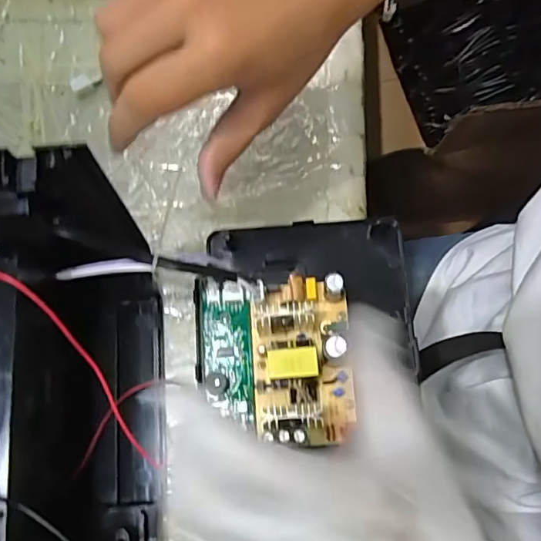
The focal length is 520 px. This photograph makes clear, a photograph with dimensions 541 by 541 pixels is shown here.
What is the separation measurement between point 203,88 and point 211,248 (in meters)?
0.123

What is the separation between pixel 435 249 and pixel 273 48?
0.359m

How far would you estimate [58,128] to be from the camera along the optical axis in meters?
0.396

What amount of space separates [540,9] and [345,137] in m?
0.688

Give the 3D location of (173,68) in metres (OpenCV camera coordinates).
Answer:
(-0.042, -0.086, 0.247)

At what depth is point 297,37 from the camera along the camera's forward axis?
0.883ft

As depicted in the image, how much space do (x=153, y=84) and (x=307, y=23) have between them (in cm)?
8.1

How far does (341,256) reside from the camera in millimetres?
348

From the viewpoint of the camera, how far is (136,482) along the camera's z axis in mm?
307

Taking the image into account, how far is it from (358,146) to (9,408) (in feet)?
0.919

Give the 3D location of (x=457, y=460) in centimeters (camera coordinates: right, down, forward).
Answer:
(16.3, 16.7, 42.6)

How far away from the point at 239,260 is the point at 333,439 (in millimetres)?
131

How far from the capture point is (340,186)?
373 millimetres

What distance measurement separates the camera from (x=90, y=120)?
1.312 ft

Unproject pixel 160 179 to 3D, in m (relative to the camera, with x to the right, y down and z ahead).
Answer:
(-0.077, -0.060, 0.380)

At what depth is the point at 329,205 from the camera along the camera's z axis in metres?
0.370

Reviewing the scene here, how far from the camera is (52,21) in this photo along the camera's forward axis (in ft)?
1.409

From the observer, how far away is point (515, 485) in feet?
1.218
